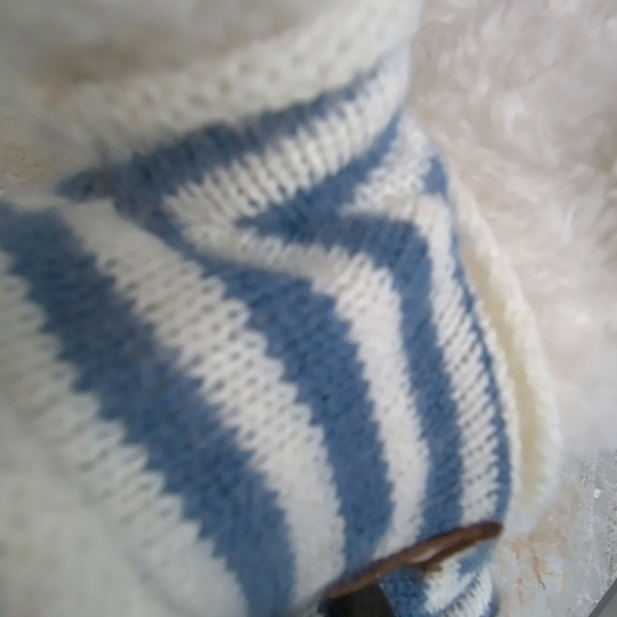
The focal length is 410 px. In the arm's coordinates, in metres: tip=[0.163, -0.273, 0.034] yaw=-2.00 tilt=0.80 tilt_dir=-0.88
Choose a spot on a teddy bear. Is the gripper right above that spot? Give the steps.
Teddy bear: at (422, 231)
Spot straight below the gripper: (249, 545)
Gap right in the image ≈ -0.003 m
Gap up in the image ≈ 0.056 m
Image right, in the arm's axes = (cos(yaw), sin(yaw)) = (cos(-2.00), sin(-2.00)) = (-0.416, -0.909)
Image up, in the arm's axes = (-sin(yaw), cos(yaw)) = (0.909, -0.416)
Move = gap right × image right + gap up × image up = -0.003 × (-0.416, -0.909) + 0.056 × (0.909, -0.416) = (0.052, -0.021) m
New position = tip + move = (0.163, -0.273) + (0.052, -0.021) = (0.215, -0.294) m
Distance to move = √(0.052² + (-0.021)²) = 0.056 m
Lined up (within 0.02 m)? 0.056 ≥ 0.02, so no
